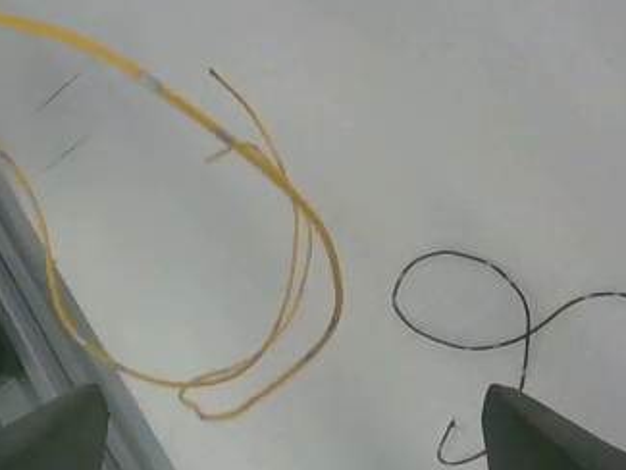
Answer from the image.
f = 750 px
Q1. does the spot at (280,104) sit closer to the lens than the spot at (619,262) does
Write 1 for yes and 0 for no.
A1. 0

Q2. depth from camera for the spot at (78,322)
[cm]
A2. 43.6 centimetres.

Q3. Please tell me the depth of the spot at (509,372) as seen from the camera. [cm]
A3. 35.9 centimetres.

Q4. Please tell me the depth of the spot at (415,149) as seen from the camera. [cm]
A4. 40.9 centimetres.

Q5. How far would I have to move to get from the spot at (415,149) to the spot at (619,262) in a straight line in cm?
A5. 11.9 centimetres.

